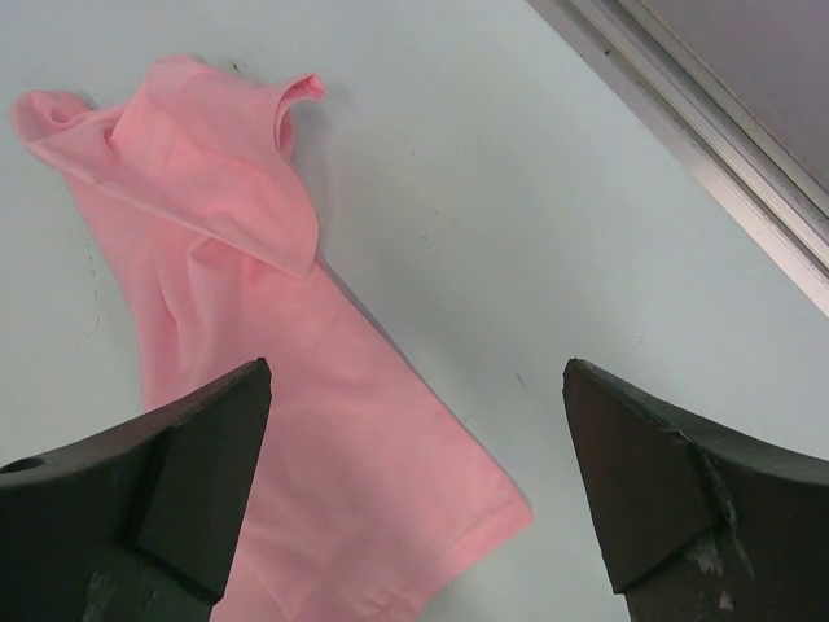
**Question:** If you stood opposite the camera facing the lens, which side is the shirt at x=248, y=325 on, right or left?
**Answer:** Right.

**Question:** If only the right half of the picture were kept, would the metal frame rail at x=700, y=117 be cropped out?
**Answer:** No.

